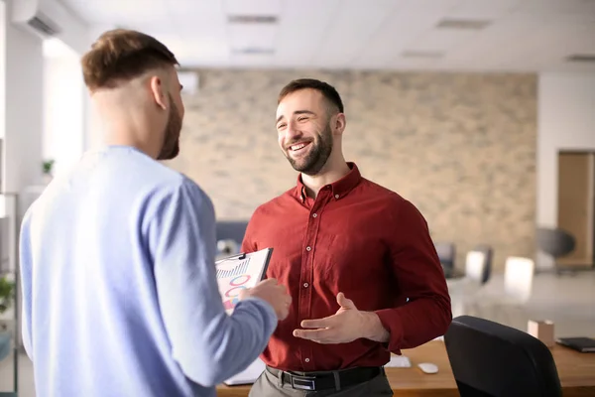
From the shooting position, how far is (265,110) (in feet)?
34.5

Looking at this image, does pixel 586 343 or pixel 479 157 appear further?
pixel 479 157

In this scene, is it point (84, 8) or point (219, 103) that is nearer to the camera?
point (84, 8)

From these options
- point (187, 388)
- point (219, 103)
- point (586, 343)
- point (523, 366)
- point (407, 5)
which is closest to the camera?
point (187, 388)

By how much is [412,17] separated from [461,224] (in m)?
5.02

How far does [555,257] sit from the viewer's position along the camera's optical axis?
33.8 ft

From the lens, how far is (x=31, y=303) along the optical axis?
4.07 feet

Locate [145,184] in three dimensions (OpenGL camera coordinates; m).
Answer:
(-0.27, 0.03, -1.01)

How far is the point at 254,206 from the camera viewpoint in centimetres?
1056

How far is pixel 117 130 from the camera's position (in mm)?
1085

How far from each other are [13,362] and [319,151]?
2064 mm

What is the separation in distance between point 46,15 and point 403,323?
5453 mm

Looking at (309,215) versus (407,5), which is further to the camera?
(407,5)

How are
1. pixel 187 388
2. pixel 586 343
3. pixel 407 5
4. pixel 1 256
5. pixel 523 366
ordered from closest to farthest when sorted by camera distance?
pixel 187 388
pixel 523 366
pixel 586 343
pixel 1 256
pixel 407 5

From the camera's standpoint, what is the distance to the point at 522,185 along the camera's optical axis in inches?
427

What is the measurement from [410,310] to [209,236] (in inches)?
28.7

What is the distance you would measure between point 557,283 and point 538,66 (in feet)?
12.7

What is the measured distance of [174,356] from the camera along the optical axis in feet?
3.28

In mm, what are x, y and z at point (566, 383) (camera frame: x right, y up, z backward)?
(989, -679, -2072)

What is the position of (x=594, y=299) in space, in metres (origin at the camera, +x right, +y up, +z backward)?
(4.26, -1.44, -8.09)

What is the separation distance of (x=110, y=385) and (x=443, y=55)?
8.95 metres

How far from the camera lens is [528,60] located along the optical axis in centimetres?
955

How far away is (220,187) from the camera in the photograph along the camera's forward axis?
1048 cm
